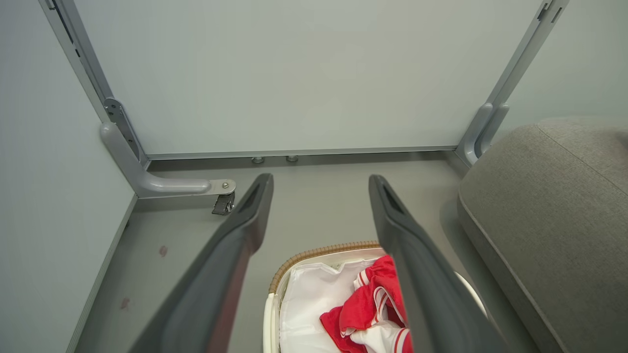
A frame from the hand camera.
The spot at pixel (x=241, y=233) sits 0.074 meters from the camera.
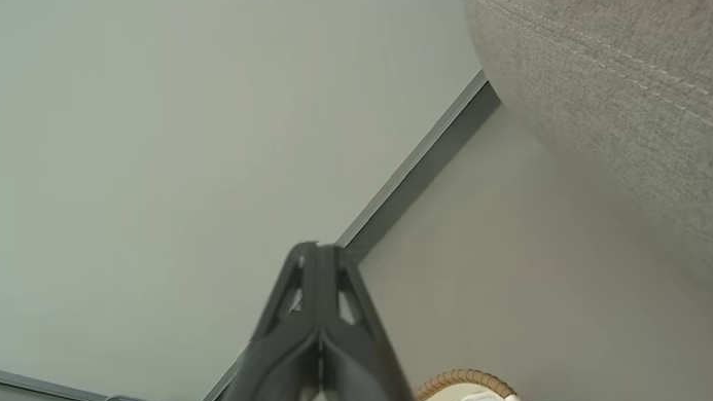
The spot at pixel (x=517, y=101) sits 0.342 meters from the camera.
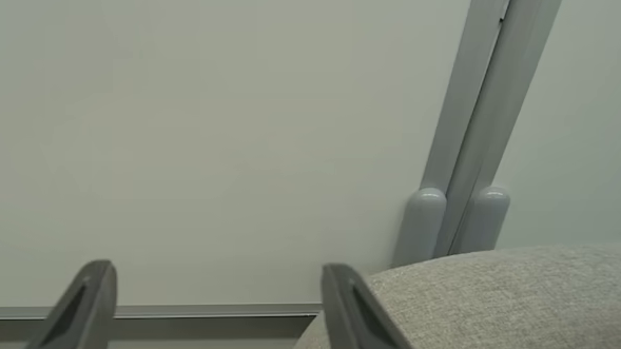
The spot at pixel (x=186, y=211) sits 0.524 meters from the camera.
